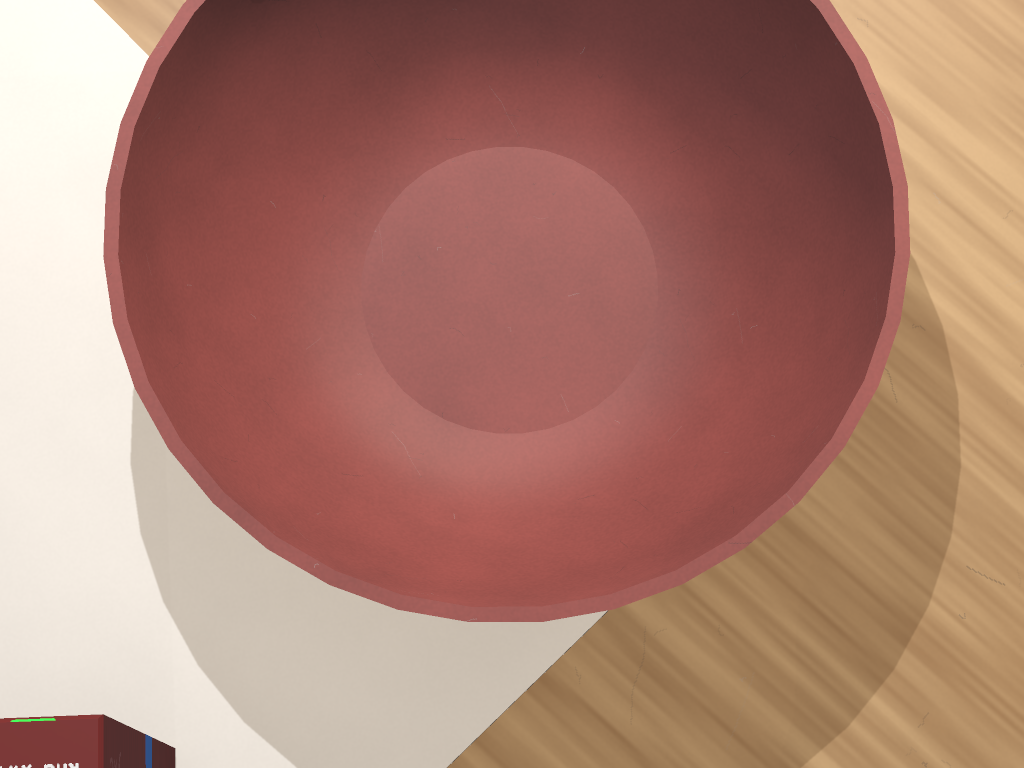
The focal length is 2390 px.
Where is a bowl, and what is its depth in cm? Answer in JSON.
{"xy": [506, 283], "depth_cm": 53.0}
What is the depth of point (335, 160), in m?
0.531
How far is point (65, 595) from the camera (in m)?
0.520
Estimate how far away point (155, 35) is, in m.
0.550
